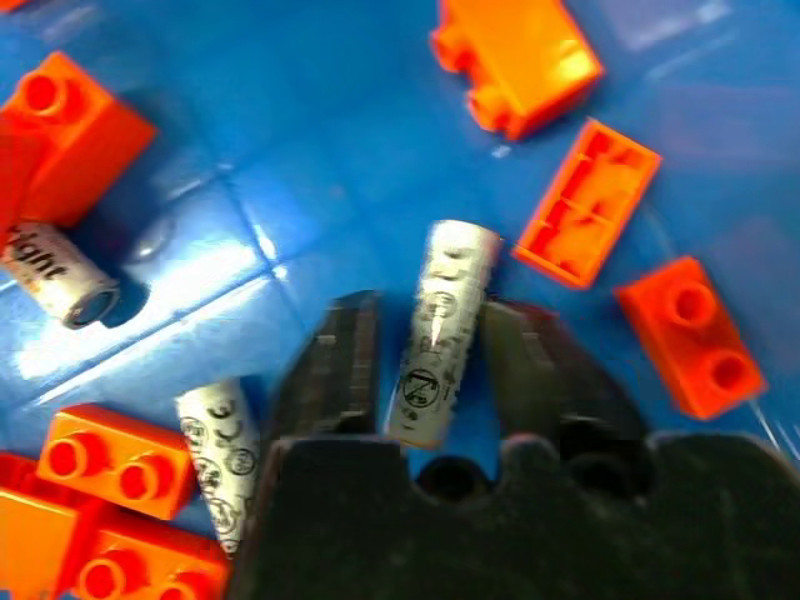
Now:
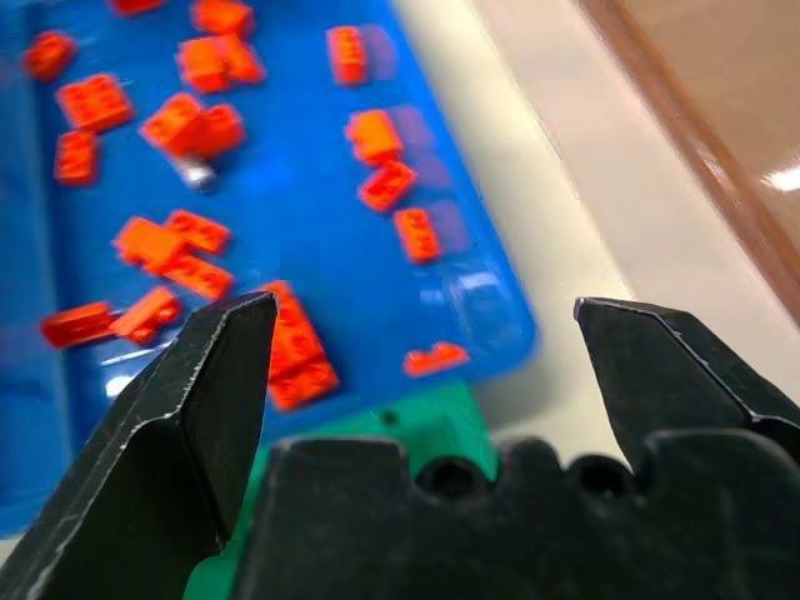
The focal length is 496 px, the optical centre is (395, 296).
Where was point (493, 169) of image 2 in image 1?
out of view
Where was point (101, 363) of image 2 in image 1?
out of view
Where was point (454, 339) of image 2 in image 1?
out of view
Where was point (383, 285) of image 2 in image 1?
hidden
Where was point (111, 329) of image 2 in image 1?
out of view
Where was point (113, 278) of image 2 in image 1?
out of view
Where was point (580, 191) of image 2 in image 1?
out of view
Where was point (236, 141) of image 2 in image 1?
[143, 131]
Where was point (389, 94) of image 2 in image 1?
out of view
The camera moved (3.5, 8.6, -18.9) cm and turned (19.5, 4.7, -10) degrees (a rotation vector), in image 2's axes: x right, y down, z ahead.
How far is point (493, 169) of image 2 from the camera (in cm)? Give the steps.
Match in image 1: out of view, so can't triangulate
Depth ~ 32.4 cm
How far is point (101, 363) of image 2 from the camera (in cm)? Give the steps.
Match in image 1: out of view, so can't triangulate
Depth ~ 25.2 cm
